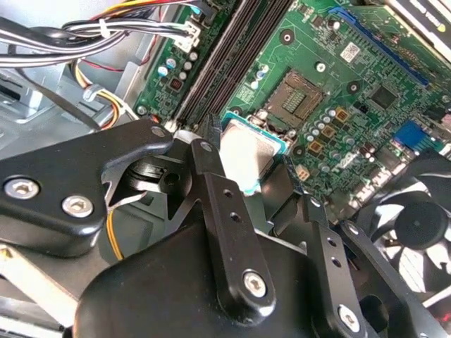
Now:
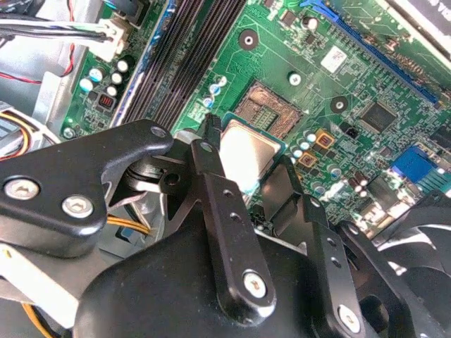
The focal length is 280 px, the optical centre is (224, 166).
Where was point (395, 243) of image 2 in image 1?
[398, 192]
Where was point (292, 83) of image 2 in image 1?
[318, 70]
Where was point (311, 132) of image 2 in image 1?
[332, 109]
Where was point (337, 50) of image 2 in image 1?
[352, 45]
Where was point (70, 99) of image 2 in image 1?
[145, 83]
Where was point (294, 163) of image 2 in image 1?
[317, 135]
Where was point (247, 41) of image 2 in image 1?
[286, 38]
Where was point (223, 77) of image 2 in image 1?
[266, 66]
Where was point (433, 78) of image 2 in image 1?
[424, 63]
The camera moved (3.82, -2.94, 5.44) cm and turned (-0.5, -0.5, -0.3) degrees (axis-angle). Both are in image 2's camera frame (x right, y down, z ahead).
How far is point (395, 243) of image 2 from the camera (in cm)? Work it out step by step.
Match in image 1: (398, 192)
Lens distortion: small
Corrected for the turn = (398, 192) rotated by (0.5, 0.5, 0.3) degrees = (401, 191)
Shift in y = 191 - 243 = -52 px
Pixels from centre = 191 - 166 = 25 px
Depth = (focal length * move down - pixels from centre * move ahead) / shift = (280 * (-2.94) - 25 * 5.44) / (-52) = (-823.2 - 136) / (-52) = -959.2 / (-52) = 18.4 cm
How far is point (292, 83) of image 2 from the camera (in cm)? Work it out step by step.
Match in image 1: (318, 70)
Lens distortion: small
Corrected for the turn = (318, 70) rotated by (0.5, 0.5, 0.3) degrees = (322, 67)
Shift in x = 322 - 292 = 30 px
Pixels from centre = 322 - 224 = 98 px
Depth = (focal length * move right - pixels from centre * move ahead) / shift = (280 * 3.82 - 98 * 5.44) / 30 = (1069.6 - 533.12) / 30 = 536.48 / 30 = 17.9 cm
